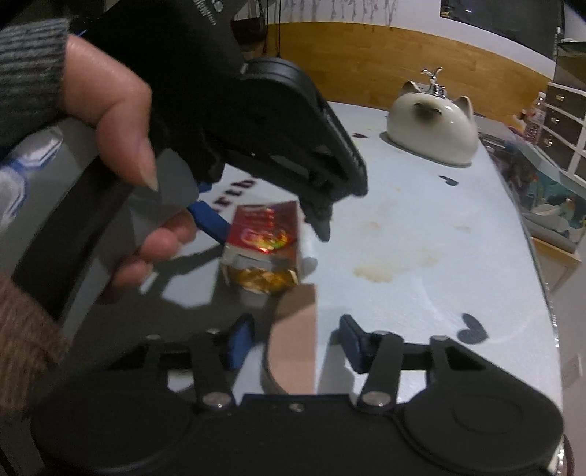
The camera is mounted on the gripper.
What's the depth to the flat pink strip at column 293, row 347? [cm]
12.8 cm.
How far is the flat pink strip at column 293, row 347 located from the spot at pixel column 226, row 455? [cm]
9.1 cm.
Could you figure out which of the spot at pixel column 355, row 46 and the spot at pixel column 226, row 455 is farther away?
The spot at pixel column 355, row 46.
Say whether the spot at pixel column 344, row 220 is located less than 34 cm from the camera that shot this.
Yes.
